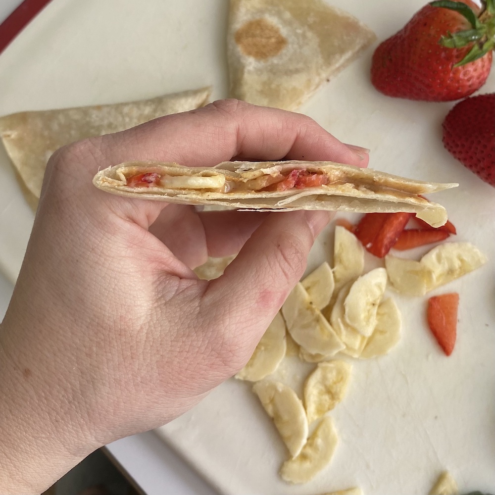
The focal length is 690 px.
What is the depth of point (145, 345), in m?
0.223
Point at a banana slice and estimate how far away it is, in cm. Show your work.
Location: (284, 413)
Opposite edges: (265, 379), (302, 448)
Apparent span = sqrt((302 - 265)^2 + (448 - 379)^2) = 78 px
Actual span: about 3.4 cm
Distance from the camera = focal length * actual span / apparent span = 690 * 3.4 / 78 = 30.1 cm
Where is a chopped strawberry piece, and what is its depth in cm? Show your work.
Location: (444, 320)
Opposite edges: (442, 294), (447, 355)
Apparent span = sqrt((447 - 442)^2 + (355 - 294)^2) = 61 px
Actual span: about 2.7 cm
Distance from the camera = focal length * actual span / apparent span = 690 * 2.7 / 61 = 30.5 cm
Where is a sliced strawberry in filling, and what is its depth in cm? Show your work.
Location: (299, 180)
Opposite edges: (263, 189), (327, 176)
Apparent span = sqrt((327 - 263)^2 + (189 - 176)^2) = 65 px
Actual span: about 2.1 cm
Distance from the camera = focal length * actual span / apparent span = 690 * 2.1 / 65 = 22.3 cm
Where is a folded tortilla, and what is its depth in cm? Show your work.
Location: (276, 188)
Opposite edges: (95, 178), (454, 185)
Apparent span = sqrt((454 - 95)^2 + (185 - 178)^2) = 359 px
Actual span: about 11.3 cm
Distance from the camera = focal length * actual span / apparent span = 690 * 11.3 / 359 = 21.7 cm
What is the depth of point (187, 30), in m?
0.347
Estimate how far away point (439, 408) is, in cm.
30.1
